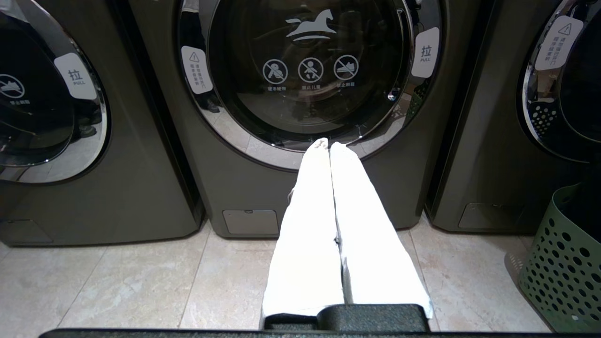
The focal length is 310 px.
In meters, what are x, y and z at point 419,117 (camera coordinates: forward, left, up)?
(0.709, -0.272, 0.124)

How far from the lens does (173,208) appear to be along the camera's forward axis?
0.908 metres

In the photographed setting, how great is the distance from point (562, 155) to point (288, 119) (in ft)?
2.173

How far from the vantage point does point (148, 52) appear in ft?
2.049

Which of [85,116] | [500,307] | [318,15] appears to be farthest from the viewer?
[500,307]

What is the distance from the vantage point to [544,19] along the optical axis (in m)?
0.559

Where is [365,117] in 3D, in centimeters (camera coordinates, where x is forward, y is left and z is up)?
(70.8, -14.7, 12.3)

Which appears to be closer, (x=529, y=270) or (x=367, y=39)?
(x=367, y=39)

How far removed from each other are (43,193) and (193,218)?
0.406m

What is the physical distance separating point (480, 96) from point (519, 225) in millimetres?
468

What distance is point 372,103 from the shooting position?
0.690 meters

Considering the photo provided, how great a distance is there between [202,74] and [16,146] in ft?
1.757

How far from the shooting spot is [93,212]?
2.942 feet

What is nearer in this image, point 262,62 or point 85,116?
point 262,62

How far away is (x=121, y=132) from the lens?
0.732 metres

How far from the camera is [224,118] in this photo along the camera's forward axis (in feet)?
2.262

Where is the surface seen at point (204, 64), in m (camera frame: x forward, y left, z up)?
(0.615, 0.194, 0.214)

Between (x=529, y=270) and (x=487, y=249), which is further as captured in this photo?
(x=487, y=249)

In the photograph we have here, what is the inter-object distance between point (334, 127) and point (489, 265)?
23.97 inches

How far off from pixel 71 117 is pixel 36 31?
7.27 inches

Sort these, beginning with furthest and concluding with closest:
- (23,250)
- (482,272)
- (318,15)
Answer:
(23,250), (482,272), (318,15)

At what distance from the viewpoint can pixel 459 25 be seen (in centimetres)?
59.0

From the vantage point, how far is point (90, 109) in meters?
0.688
